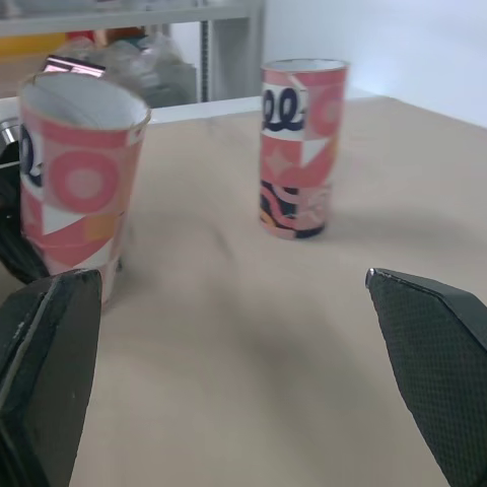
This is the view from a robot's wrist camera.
How wide does the hand have to open to take the held tube near [78, 194] (mm)?
=> Roughly 64 mm.
The held tube near [78, 194] length (mm)?
=> It measures roughly 124 mm.
